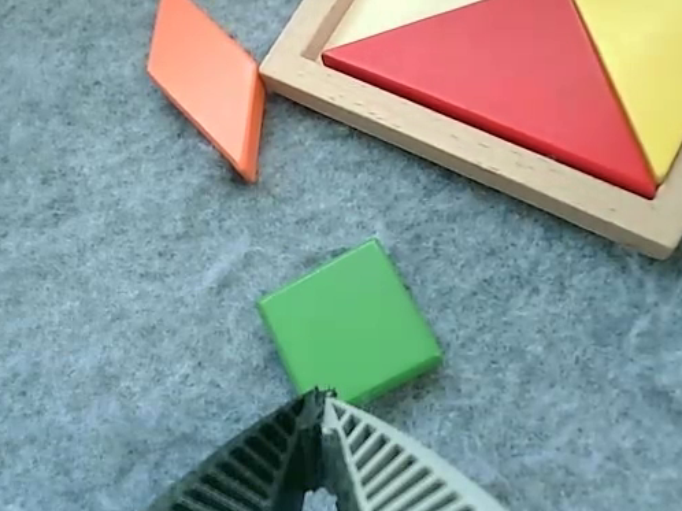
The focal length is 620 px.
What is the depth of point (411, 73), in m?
0.17
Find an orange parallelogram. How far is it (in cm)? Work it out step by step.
Pixel: (207, 81)
Endpoints: (180, 111), (245, 50)
Size in the image = √((245 - 180)² + (111 - 50)²) = 89 px
Physical size ≈ 2.6 cm
Depth = focal length · physical size / size in the image = 620 · 2.6 / 89 = 18.1 cm
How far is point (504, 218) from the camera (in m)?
0.16
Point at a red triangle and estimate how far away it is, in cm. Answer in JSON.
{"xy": [493, 70], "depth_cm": 16.3}
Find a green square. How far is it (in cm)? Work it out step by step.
Pixel: (351, 323)
Endpoints: (283, 363), (412, 298)
Size in the image = √((412 - 283)² + (363 - 298)²) = 144 px
Physical size ≈ 3.5 cm
Depth = focal length · physical size / size in the image = 620 · 3.5 / 144 = 15.1 cm
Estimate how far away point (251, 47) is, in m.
0.19
